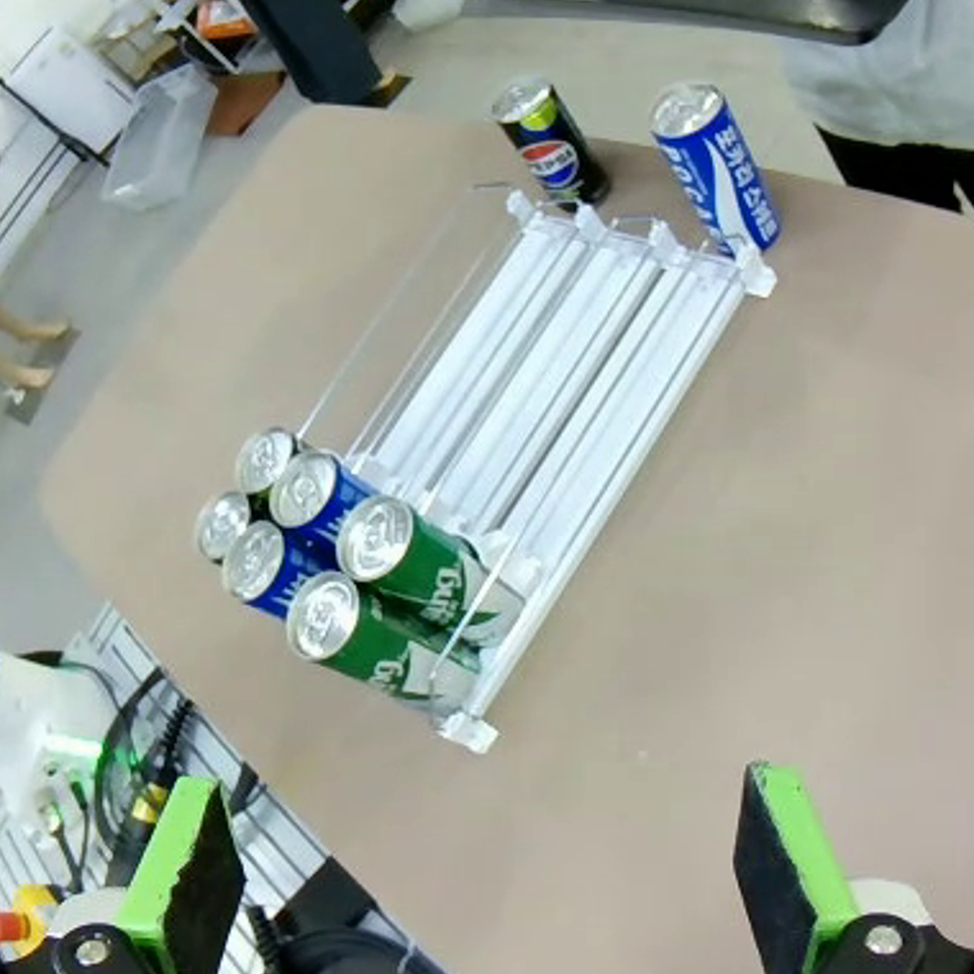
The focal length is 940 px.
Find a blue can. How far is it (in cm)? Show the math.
Position in the image: (313, 493)
Edges: (292, 529), (342, 464)
Span in the image = √((342 - 292)² + (529 - 464)²) = 82 px
Physical span ≈ 4.9 cm
Distance from the camera = focal length · physical span / span in the image = 940 · 4.9 / 82 = 56.2 cm
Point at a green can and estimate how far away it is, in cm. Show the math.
Position in the image: (411, 562)
Edges: (406, 608), (451, 536)
Span in the image = √((451 - 406)² + (608 - 536)²) = 85 px
Physical span ≈ 4.8 cm
Distance from the camera = focal length · physical span / span in the image = 940 · 4.8 / 85 = 53.1 cm
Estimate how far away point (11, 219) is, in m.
3.993
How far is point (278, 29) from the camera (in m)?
2.339
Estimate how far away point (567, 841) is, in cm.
53.1
